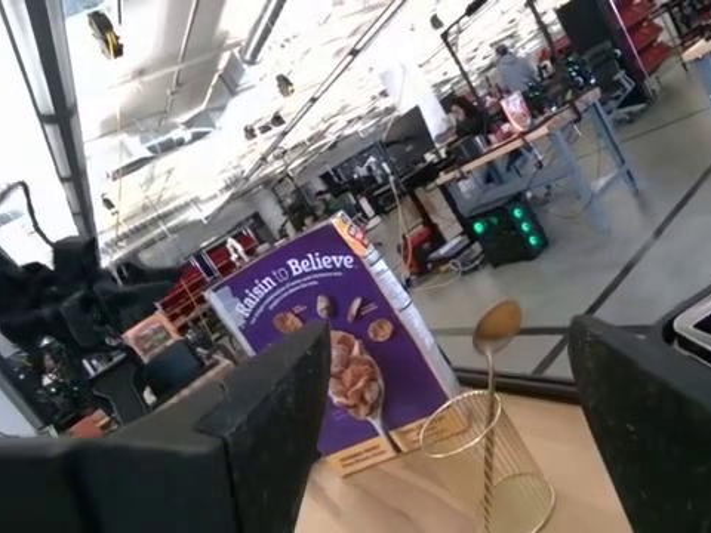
<question>Camera distance of point column 344, row 283? Answer in a sentence.</question>
<answer>Point column 344, row 283 appears at a camera distance of 0.56 metres.</answer>
<question>What's the depth to point column 394, row 394? Answer in a sentence.</question>
<answer>Point column 394, row 394 lies at roughly 0.58 metres from the camera.</answer>
<question>what is distance between point column 616, row 265 and point column 436, row 119
Answer in a sentence.</question>
<answer>Point column 616, row 265 and point column 436, row 119 sit about 2.32 metres from each other.</answer>
<question>Which one is closer to the lens, point column 262, row 91 or point column 616, row 265, in this image? Answer in a sentence.</question>
<answer>Of point column 616, row 265 and point column 262, row 91, the one nearer the lens is point column 616, row 265.</answer>
<question>Say how far point column 646, row 474 is from point column 394, row 394. Answer in a sentence.</question>
<answer>The distance from point column 646, row 474 to point column 394, row 394 is 0.52 metres.</answer>
